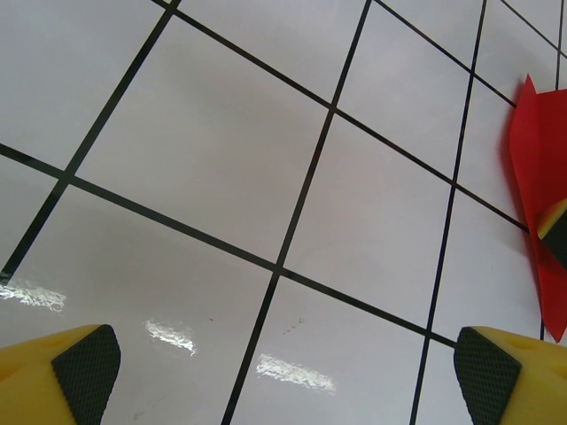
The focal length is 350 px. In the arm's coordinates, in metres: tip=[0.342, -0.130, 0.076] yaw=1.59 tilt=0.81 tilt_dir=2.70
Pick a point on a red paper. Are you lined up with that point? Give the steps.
Red paper: pixel (538, 130)
Spot straight below the gripper: (219, 326)
Error right in the image: about 0.257 m
Error up in the image: about 0.148 m
Image right, in the arm's axes = (cos(yaw), sin(yaw)) = (cos(1.59), sin(1.59)) = (-0.019, 1.000)
Image up, in the arm's axes = (-sin(yaw), cos(yaw)) = (-1.000, -0.019)
Move = error right * image right + error up * image up = 0.257 * (-0.019, 1.000) + 0.148 * (-1.000, -0.019) = (-0.153, 0.254) m
Goal = tip + move = (0.342, -0.130) + (-0.153, 0.254) = (0.189, 0.124) m
Length of the move = sqrt((-0.153)^2 + 0.254^2) = 0.297 m
Lined up (within 0.02 m)? 0.297 >= 0.02, so no
